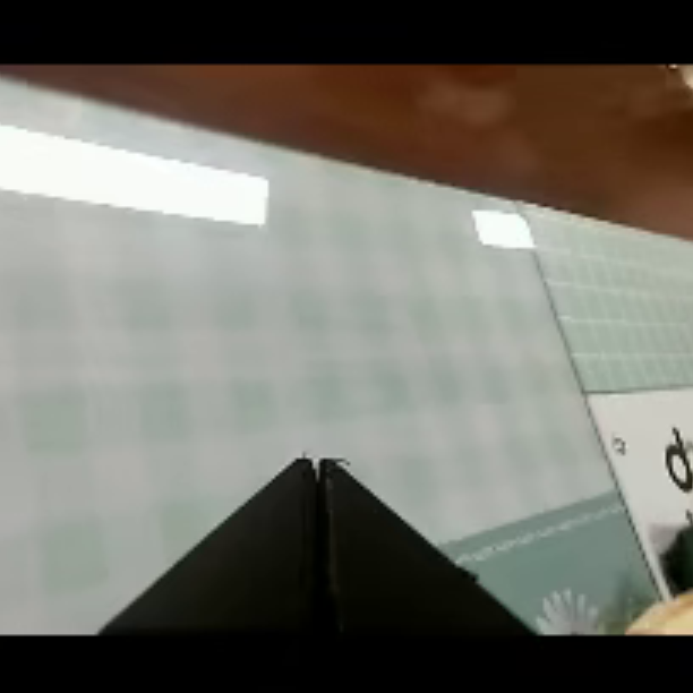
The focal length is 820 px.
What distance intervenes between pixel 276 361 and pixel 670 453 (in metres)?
0.598

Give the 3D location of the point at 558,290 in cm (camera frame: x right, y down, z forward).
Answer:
(24.8, -6.6, 96.3)

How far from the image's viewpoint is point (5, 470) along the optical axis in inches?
17.80

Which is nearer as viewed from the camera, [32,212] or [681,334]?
[32,212]

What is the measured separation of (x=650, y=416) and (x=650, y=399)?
1.06 inches

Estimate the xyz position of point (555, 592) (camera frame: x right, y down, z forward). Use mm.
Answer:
(191, 226, 746)

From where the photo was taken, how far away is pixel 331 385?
65.0 centimetres

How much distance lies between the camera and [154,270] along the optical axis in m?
0.575

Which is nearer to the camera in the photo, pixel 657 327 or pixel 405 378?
pixel 405 378

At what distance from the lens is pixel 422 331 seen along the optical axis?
75.7 cm

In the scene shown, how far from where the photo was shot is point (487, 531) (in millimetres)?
715

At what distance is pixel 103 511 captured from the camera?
0.484 metres

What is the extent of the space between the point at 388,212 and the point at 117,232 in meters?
0.309

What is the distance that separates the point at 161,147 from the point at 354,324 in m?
0.212

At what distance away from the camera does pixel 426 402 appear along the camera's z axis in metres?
0.723

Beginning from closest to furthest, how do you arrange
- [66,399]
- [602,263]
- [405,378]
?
[66,399]
[405,378]
[602,263]

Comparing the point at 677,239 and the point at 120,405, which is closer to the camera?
the point at 120,405

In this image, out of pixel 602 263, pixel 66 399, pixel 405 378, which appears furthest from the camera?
pixel 602 263

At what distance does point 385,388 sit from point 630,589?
0.358m

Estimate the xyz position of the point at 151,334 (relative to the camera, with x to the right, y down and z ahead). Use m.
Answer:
(-0.133, -0.008, 0.553)

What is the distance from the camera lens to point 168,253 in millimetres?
589

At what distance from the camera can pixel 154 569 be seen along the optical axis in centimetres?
49.3

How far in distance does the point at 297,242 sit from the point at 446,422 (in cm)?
20.8
